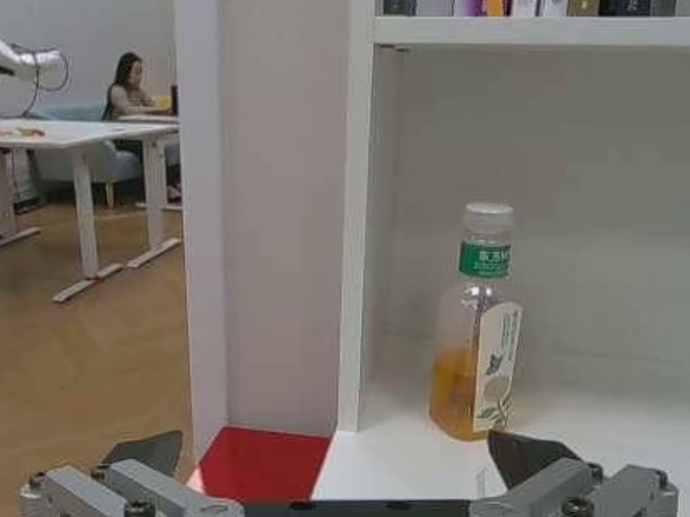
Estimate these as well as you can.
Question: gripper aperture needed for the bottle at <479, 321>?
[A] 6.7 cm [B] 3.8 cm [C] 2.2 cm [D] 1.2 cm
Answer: [A] 6.7 cm

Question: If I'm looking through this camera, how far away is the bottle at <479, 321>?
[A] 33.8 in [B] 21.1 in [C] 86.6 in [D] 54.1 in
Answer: [B] 21.1 in

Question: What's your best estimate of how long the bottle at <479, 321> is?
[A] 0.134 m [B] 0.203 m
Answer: [B] 0.203 m

